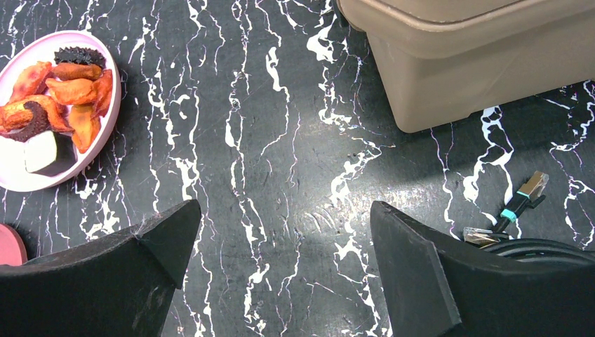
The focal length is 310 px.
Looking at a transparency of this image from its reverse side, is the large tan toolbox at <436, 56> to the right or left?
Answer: left
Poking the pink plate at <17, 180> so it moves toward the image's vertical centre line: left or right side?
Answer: left
